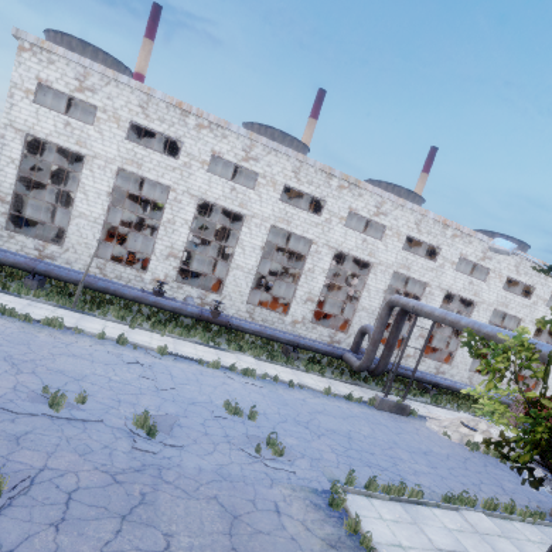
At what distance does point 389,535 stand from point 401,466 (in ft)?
15.8

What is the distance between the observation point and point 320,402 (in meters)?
18.6

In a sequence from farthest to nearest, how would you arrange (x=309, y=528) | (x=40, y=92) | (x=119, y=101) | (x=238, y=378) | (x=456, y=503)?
(x=40, y=92), (x=119, y=101), (x=238, y=378), (x=456, y=503), (x=309, y=528)

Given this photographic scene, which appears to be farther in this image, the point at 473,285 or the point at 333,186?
the point at 473,285

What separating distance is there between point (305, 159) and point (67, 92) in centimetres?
1293

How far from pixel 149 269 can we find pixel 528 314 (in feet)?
91.4

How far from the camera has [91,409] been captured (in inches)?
451

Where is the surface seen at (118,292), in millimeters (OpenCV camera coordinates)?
(-7667, 968, 22929)

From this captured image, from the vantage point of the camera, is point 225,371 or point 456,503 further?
point 225,371

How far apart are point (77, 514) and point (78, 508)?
0.53ft

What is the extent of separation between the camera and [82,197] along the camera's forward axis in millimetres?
26384

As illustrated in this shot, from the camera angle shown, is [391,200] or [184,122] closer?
[184,122]

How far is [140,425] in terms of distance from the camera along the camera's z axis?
11.2 meters

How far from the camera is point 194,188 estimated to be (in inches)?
1086

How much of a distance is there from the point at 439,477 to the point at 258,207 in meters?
19.1

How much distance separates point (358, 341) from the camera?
27.2 m

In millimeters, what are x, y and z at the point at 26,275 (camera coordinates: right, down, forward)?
(-12525, 175, 24056)

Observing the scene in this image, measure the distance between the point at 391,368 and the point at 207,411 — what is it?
1416 centimetres

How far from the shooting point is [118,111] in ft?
86.5

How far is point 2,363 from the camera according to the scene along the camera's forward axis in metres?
12.7

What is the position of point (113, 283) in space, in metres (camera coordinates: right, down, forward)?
(-8.18, 0.58, 23.92)

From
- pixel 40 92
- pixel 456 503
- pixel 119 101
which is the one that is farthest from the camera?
pixel 40 92

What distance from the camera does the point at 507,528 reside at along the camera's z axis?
38.4 feet
